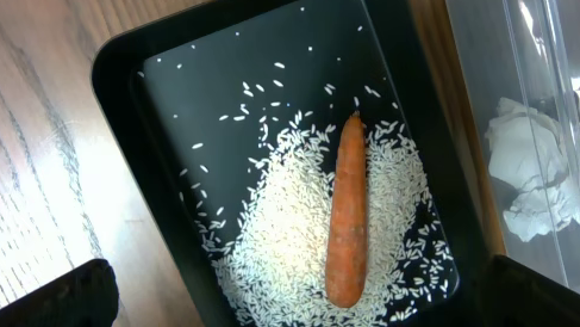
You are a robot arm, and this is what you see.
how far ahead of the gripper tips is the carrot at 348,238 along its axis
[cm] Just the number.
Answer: 13.1
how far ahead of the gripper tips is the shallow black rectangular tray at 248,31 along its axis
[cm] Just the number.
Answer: 19.1
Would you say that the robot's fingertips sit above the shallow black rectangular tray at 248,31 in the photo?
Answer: no
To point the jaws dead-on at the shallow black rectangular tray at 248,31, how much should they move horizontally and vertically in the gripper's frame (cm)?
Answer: left by 3.0 / up by 2.5
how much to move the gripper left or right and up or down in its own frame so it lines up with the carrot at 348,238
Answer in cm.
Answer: right by 3.6 / down by 9.7
